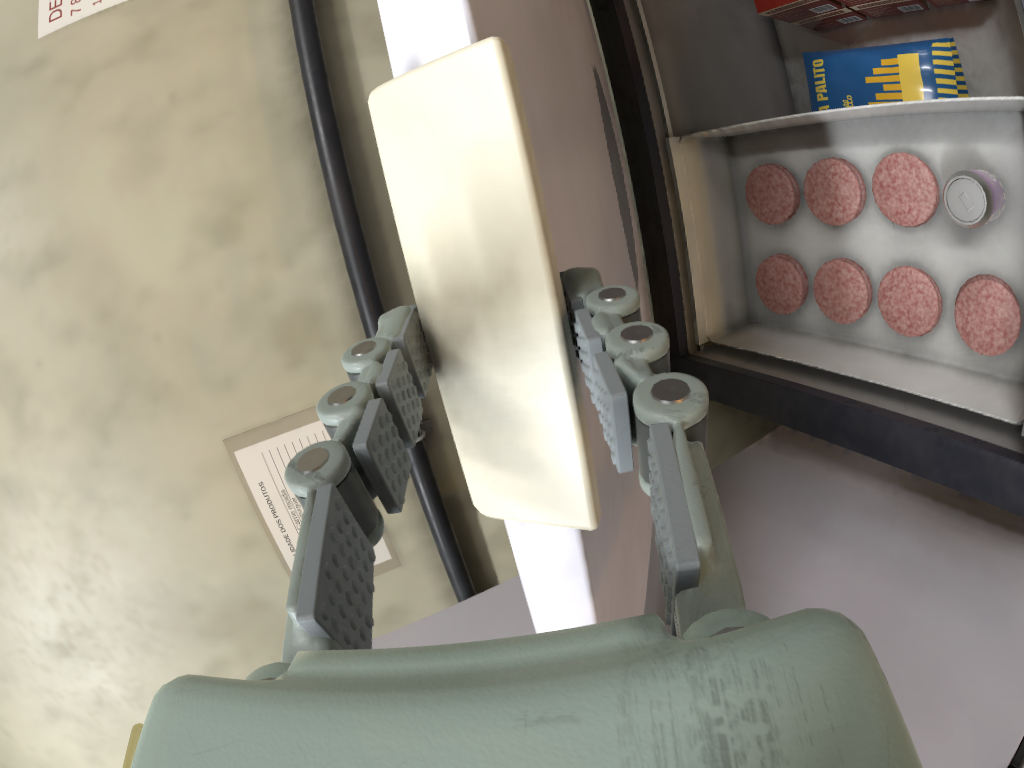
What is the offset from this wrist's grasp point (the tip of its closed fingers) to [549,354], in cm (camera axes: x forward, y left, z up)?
(-1.3, -1.6, -0.4)

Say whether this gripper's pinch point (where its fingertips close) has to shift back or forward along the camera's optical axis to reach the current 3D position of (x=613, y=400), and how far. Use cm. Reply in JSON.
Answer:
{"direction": "back", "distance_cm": 5.2}

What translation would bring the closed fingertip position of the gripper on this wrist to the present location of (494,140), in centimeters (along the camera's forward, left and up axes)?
(-3.1, -0.1, 5.0)

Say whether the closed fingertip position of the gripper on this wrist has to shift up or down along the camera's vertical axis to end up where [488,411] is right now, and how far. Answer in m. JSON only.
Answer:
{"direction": "down", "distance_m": 0.020}

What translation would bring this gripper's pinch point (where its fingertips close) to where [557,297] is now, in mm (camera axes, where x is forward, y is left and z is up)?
(-19, -17, 11)

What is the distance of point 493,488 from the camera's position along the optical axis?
0.17 meters

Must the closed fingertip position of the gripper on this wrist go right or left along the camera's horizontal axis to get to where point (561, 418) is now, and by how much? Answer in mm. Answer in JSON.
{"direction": "right", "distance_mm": 20}

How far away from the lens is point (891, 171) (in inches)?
19.52

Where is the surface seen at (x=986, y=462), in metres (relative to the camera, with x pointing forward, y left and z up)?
(0.370, -0.524, -0.087)

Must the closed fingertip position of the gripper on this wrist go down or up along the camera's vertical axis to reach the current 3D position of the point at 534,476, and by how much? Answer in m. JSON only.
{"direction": "down", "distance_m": 0.041}

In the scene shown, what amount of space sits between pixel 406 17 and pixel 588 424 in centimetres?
18.5

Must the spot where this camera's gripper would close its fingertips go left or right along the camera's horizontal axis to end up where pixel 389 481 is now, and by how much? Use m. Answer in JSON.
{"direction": "left", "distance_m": 0.022}

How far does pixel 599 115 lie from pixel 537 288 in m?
0.44

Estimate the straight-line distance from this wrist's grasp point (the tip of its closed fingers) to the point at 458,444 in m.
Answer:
0.04

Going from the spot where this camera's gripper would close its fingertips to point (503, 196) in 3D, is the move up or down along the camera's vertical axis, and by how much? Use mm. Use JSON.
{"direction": "up", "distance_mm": 37}

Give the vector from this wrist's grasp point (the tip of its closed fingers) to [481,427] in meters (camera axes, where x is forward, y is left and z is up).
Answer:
(0.009, 0.004, -0.026)

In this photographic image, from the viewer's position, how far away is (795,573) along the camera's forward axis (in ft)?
1.51

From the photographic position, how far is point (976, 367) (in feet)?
1.59

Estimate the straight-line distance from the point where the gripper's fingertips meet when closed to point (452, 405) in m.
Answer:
0.03
